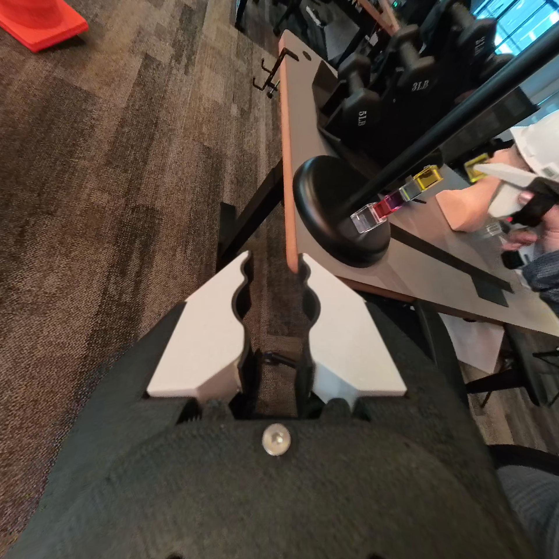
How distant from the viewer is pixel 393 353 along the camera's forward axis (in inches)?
2.92

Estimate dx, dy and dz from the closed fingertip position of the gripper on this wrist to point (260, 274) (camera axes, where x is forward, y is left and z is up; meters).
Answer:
(1.021, 0.096, 0.007)

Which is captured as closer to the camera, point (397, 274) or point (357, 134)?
point (397, 274)

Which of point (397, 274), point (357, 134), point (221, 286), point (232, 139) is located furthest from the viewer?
point (232, 139)

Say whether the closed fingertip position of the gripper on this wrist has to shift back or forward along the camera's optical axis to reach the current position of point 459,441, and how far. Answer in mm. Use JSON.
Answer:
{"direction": "back", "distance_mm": 99}

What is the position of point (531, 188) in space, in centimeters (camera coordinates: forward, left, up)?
(28.0, -30.0, 10.8)

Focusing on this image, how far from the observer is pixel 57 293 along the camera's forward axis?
2.418ft

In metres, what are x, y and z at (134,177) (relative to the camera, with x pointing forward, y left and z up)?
(1.005, 0.621, 0.436)

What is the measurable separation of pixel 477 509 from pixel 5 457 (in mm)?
973

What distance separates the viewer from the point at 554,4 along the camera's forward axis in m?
4.477

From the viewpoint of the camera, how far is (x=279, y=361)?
0.959 metres

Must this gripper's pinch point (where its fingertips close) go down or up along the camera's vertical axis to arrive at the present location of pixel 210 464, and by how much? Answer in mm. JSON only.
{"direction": "down", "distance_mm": 52}

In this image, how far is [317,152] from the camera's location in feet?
1.692

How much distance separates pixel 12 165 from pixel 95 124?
0.363 metres

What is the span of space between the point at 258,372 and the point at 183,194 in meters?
0.878

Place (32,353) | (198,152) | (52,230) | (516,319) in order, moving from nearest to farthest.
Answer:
(32,353), (52,230), (516,319), (198,152)

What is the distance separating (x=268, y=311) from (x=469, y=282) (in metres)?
0.769

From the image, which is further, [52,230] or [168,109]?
[168,109]

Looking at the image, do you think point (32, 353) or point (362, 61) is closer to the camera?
point (362, 61)

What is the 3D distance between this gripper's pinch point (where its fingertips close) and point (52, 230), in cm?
100.4

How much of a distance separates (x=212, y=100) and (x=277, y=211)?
2.683 ft

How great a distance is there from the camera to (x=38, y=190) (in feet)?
2.651

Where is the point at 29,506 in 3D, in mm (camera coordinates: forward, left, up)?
(570, 608, -551)

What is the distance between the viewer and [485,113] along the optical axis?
109.0cm

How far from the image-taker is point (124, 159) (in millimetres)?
1012

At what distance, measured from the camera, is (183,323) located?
8.4cm

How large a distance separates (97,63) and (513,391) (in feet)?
12.776
